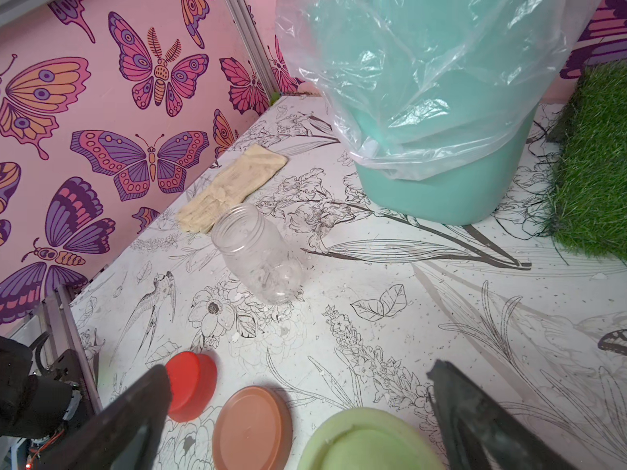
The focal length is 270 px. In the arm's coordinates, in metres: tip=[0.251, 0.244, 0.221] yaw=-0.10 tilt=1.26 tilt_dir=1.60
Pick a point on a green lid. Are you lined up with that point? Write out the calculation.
Green lid: at (363, 439)
Going straight down, the gripper lands at: (352, 424)
Gap right in the picture: about 0.005 m
Gap up in the picture: about -0.006 m
Picture right, in the arm's axes = (cos(yaw), sin(yaw)) = (cos(-0.10), sin(-0.10)) = (0.995, -0.100)
Picture up, in the arm's axes = (-sin(yaw), cos(yaw)) = (0.100, 0.995)
Move = gap right * picture right + gap up * picture up = 0.005 * (0.995, -0.100) + (-0.006) * (0.100, 0.995) = (0.004, -0.006) m
New position = tip + move = (0.251, 0.244) + (0.004, -0.006) = (0.255, 0.238) m
Distance to move = sqrt(0.004^2 + (-0.006)^2) = 0.007 m
Lined up (within 0.02 m)? 0.007 < 0.02, so yes
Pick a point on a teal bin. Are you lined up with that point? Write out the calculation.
Teal bin: at (456, 197)
Going straight down, the gripper lands at: (352, 424)
Gap right in the picture: about 0.127 m
Gap up in the picture: about 0.203 m
Picture right, in the arm's axes = (cos(yaw), sin(yaw)) = (cos(-0.10), sin(-0.10)) = (0.995, -0.100)
Picture up, in the arm's axes = (-sin(yaw), cos(yaw)) = (0.100, 0.995)
Move = gap right * picture right + gap up * picture up = 0.127 * (0.995, -0.100) + 0.203 * (0.100, 0.995) = (0.147, 0.189) m
New position = tip + move = (0.251, 0.244) + (0.147, 0.189) = (0.398, 0.433) m
Distance to move = sqrt(0.147^2 + 0.189^2) = 0.239 m
Lined up (within 0.02 m)? 0.239 >= 0.02, so no
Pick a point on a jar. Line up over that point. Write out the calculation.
Jar: at (260, 257)
Going straight down, the gripper lands at: (352, 424)
Gap right in the picture: about -0.092 m
Gap up in the picture: about 0.156 m
Picture right, in the arm's axes = (cos(yaw), sin(yaw)) = (cos(-0.10), sin(-0.10)) = (0.995, -0.100)
Picture up, in the arm's axes = (-sin(yaw), cos(yaw)) = (0.100, 0.995)
Move = gap right * picture right + gap up * picture up = -0.092 * (0.995, -0.100) + 0.156 * (0.100, 0.995) = (-0.076, 0.164) m
New position = tip + move = (0.251, 0.244) + (-0.076, 0.164) = (0.175, 0.408) m
Distance to move = sqrt((-0.076)^2 + 0.164^2) = 0.181 m
Lined up before the move (within 0.02 m)? 0.181 >= 0.02, so no
